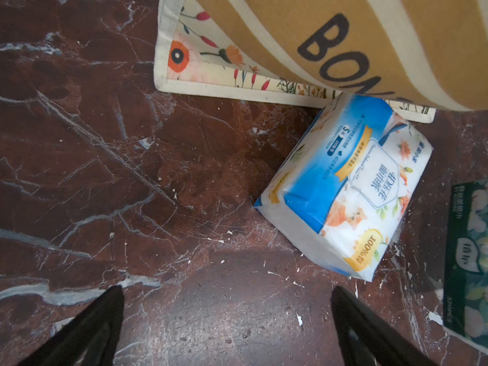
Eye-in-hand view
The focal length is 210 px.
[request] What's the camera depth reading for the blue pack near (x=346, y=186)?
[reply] 5.9 inches
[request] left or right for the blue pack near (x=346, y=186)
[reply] Right
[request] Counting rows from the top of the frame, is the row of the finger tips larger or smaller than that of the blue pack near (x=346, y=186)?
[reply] Larger
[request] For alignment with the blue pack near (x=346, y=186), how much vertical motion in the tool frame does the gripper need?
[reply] Up: 0.7 inches
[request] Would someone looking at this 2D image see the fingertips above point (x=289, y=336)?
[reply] Yes
